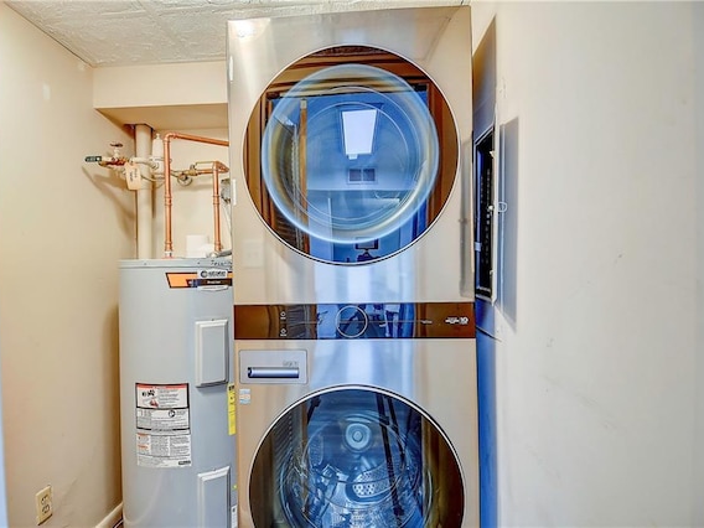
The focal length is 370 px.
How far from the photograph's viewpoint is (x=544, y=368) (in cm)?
70

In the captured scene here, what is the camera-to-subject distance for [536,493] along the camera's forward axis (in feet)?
2.42

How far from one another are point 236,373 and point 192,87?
1.31 metres

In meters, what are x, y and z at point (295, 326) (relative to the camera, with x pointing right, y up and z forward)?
(-0.15, -0.17, 0.98)

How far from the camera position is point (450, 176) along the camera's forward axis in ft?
3.11

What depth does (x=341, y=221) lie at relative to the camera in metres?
0.99

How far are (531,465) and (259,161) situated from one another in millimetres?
941

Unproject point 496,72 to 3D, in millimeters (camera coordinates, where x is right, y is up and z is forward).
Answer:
(367, 489, 949)

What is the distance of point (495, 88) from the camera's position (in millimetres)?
958

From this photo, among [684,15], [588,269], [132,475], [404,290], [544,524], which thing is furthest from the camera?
[132,475]

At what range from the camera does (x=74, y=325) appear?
57.7 inches

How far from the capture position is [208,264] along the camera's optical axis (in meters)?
1.35

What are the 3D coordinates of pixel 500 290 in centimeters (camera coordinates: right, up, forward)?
(36, -7, 92)

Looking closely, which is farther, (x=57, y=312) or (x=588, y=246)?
(x=57, y=312)

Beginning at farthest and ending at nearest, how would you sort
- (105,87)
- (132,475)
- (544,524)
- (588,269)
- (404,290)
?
(105,87), (132,475), (404,290), (544,524), (588,269)

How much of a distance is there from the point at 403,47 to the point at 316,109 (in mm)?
272

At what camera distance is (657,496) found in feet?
1.50

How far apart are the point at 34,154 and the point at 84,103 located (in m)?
0.39

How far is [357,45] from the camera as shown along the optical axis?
0.96 m

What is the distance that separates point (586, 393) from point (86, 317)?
177 centimetres

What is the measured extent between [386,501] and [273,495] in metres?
0.31

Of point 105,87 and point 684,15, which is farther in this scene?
point 105,87

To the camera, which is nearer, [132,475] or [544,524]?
[544,524]
